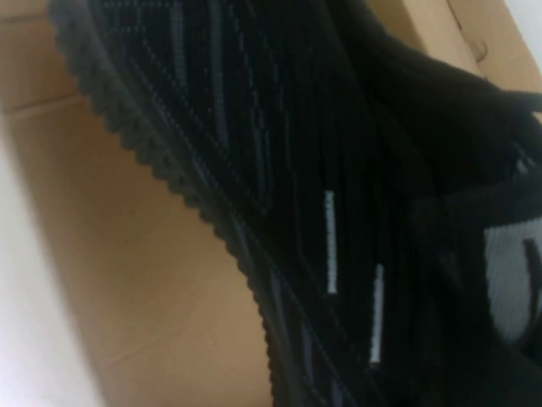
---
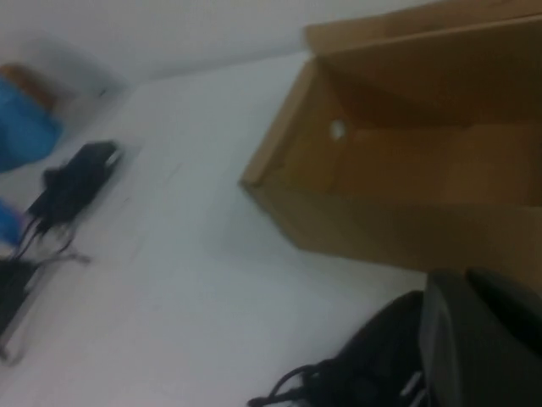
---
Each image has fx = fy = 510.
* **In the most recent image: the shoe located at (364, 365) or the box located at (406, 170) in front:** the shoe
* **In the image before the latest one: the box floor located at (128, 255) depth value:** 32 centimetres
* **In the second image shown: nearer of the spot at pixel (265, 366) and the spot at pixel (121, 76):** the spot at pixel (265, 366)
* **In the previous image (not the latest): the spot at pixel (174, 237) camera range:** 33 centimetres
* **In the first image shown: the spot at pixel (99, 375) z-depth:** 30 centimetres
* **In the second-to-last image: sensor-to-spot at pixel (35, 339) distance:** 29 centimetres
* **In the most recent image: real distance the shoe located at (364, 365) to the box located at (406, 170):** 25 centimetres
